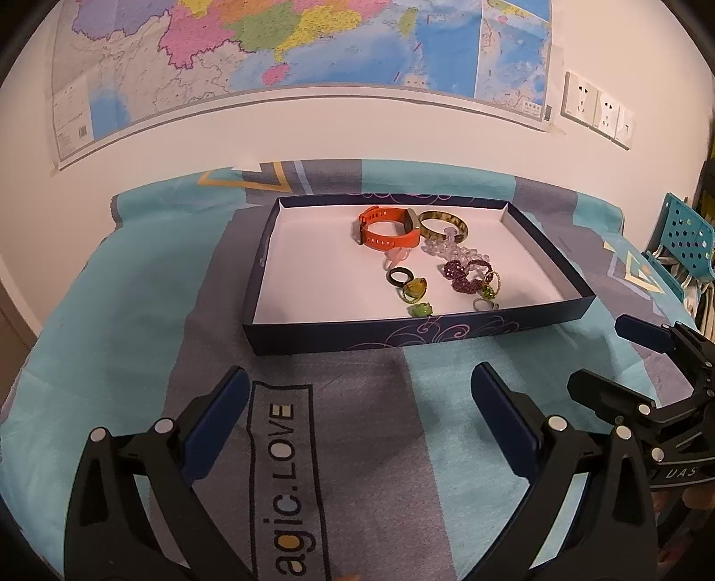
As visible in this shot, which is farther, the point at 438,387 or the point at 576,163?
the point at 576,163

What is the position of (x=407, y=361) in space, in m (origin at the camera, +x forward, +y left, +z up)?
(0.179, -0.032, -0.049)

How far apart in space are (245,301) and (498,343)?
187 millimetres

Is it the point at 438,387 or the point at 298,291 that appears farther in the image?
the point at 298,291

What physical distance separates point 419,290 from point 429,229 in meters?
0.101

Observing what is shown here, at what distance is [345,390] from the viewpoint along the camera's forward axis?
162 mm

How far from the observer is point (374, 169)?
1.177 ft

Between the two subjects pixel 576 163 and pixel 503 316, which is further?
pixel 576 163

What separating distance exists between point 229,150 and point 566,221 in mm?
604

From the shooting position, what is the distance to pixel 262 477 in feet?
0.383

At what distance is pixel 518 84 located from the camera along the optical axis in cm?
27.9

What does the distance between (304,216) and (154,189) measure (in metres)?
0.275

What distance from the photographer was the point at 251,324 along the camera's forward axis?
156 millimetres

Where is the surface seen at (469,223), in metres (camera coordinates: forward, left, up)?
(0.322, -0.139, 0.083)

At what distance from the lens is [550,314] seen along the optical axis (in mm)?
189

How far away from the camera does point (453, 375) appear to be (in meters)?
0.171

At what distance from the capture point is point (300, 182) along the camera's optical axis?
359 millimetres
